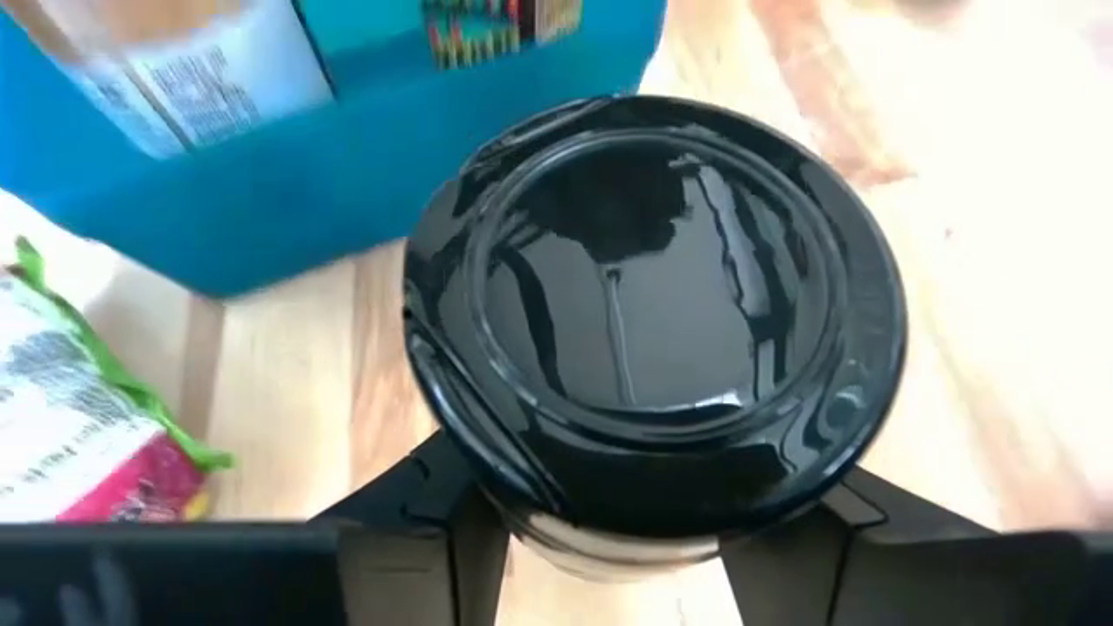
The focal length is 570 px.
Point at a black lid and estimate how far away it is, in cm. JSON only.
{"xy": [653, 331], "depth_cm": 5.8}
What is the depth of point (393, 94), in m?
0.15
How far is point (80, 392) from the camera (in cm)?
14.1
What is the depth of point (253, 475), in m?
0.17
